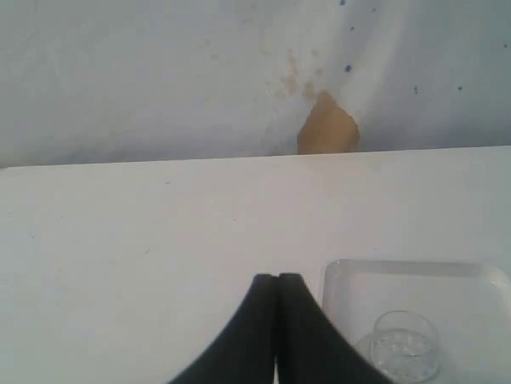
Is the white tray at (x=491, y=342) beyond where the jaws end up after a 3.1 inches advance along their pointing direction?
yes
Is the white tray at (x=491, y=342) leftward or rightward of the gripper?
right
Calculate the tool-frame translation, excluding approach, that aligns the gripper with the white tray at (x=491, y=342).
right by 6.9 inches, down by 6.5 inches
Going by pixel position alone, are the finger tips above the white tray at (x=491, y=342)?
yes
